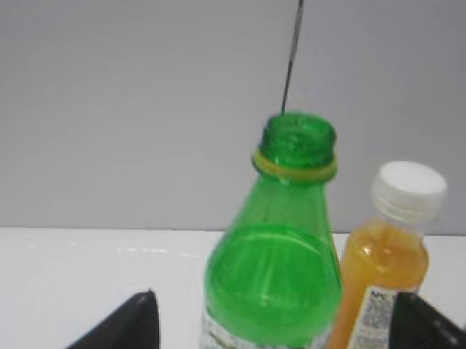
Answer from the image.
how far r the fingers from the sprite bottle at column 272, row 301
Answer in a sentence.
The sprite bottle at column 272, row 301 is located 53 millimeters from the end effector's fingertips.

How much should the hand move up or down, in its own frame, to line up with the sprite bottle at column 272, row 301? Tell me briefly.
It's 23 millimeters down.

